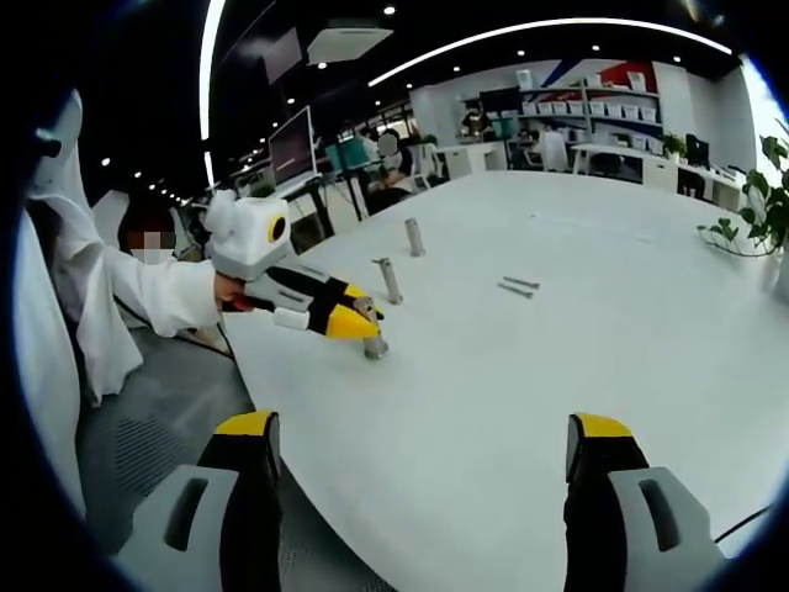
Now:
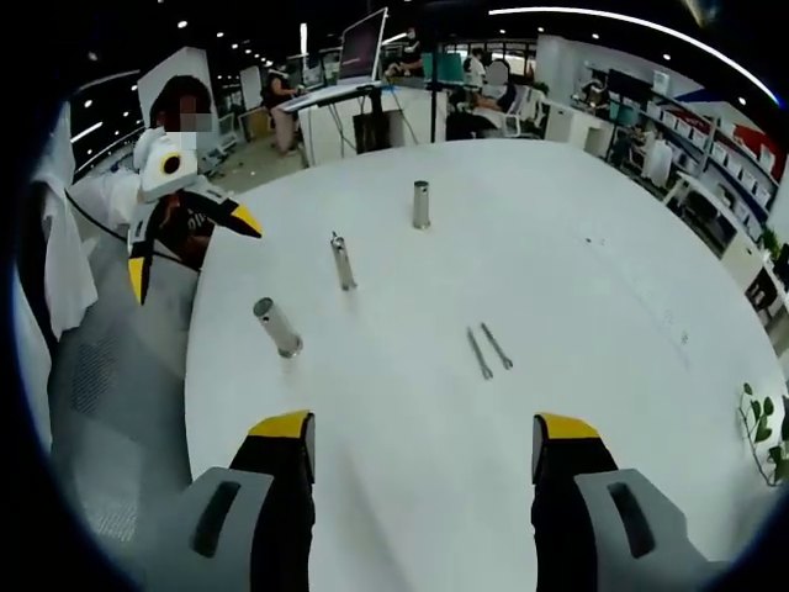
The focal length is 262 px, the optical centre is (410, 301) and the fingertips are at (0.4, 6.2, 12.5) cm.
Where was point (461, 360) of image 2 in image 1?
[506, 298]
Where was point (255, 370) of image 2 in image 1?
[354, 382]
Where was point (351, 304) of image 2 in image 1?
[407, 308]
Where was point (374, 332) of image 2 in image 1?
[437, 313]
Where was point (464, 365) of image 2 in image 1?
[510, 299]
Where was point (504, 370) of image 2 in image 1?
[537, 290]
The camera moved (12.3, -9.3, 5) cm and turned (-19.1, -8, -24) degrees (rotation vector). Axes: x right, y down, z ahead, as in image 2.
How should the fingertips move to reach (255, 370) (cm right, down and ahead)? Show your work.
Match in image 1: (354, 382)
Lens distortion: too large to triangulate
Depth by eye ≈ 21.8 cm
Right of the camera ≈ -15.2 cm
Down from the camera ≈ 6.7 cm
From the fingertips = (right, down, depth) − fingertips = (-15.2, 6.7, 21.8) − (0.4, 6.2, 12.5) = (-15.6, 0.5, 9.3) cm
Between the fingers? no
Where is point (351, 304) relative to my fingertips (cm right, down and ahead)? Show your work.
Match in image 1: (407, 308)
Lens distortion: small
Without the rotation = (407, 308) rotated by (19.1, 8, 24) degrees = (460, 226)
Parallax in x = 460 − 351 = 109 px
Pixels from centre = 460 − 410 = 50 px
Depth = (focal length × move right − pixels from centre × move ahead) ÷ parallax = (262 × 12.3 − 50 × 5) ÷ 109 = (3222.6 − 250) ÷ 109 = 2972.6 ÷ 109 = 27.3 cm
Right of the camera = (x − centre x) × depth ÷ focal length = (351 − 410) × 27.3 ÷ 262 = -6.1 cm
Down from the camera = (y − centre y) × depth ÷ focal length = (304 − 301) × 27.3 ÷ 262 = 0.3 cm
From the fingertips = (right, down, depth) − fingertips = (-6.1, 0.3, 27.3) − (0.4, 6.2, 12.5) = (-6.5, -5.9, 14.8) cm
Between the fingers? no
